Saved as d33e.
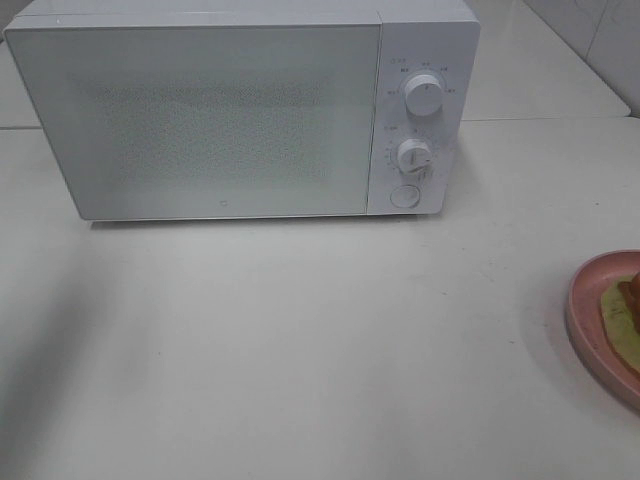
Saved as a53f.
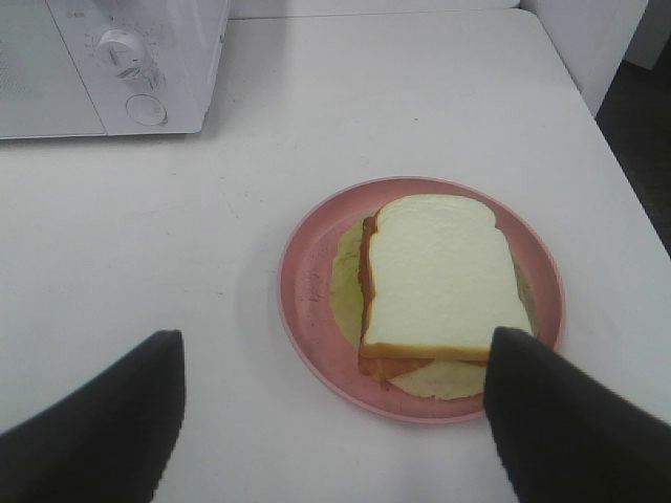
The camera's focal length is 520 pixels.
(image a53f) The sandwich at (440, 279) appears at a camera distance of 361 mm.
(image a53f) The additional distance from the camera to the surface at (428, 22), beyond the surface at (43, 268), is 239 mm.
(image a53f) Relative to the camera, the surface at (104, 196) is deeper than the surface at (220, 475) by 156 mm.
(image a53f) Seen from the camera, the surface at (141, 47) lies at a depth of 438 mm.
